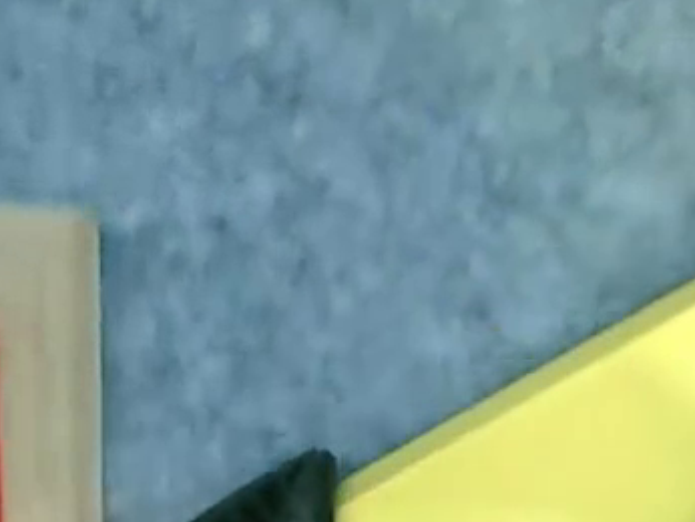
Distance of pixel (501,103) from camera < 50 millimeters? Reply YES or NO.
NO.
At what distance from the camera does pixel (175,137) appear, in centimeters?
10.9 centimeters.
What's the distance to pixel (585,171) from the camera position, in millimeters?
106 millimeters.
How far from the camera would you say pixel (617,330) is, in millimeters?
106 millimeters.
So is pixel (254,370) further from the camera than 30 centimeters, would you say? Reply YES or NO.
NO.
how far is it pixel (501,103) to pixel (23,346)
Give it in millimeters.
62 millimeters.
